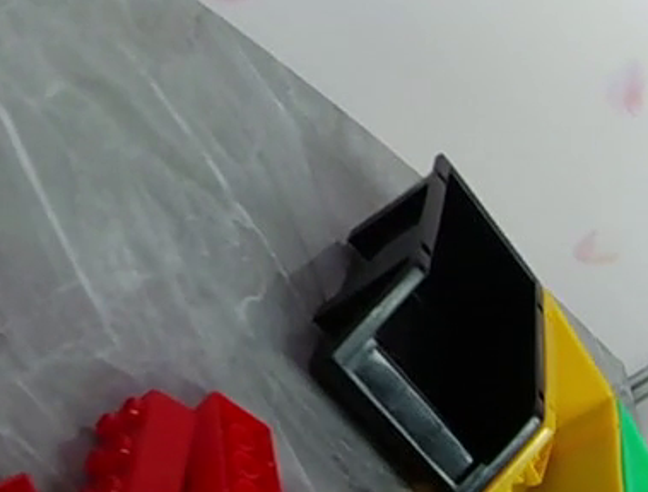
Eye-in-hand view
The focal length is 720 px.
The range from the camera to point [211, 304] is 0.335 m.
Comparing how far point [315, 335] and point [36, 421] are from the camera, the farther is point [315, 335].
Point [315, 335] lies at a distance from point [24, 176] of about 0.176 m.
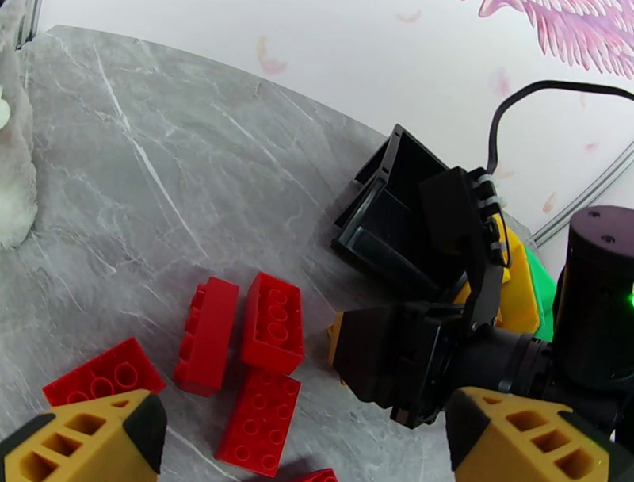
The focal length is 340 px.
The range from the camera to point [110, 55] is 0.298 m.
Comparing how far point [114, 403] and point [478, 205] are from the camera, the farther is point [478, 205].
Point [345, 378] lies at a distance from point [478, 205] of about 0.128 m.
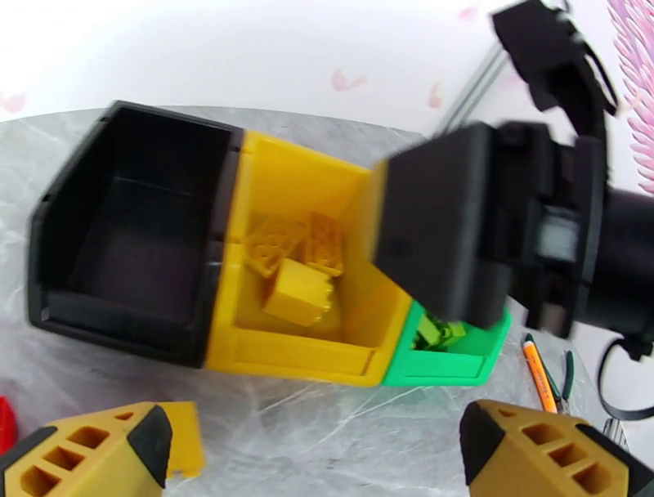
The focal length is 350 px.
The range from the camera to point [487, 224] is 0.093 m.
Comparing how far point [273, 467] and point [174, 92] are from the camera, the farther is point [174, 92].
Point [490, 388] lies at a distance from point [246, 38] of about 0.494 m.
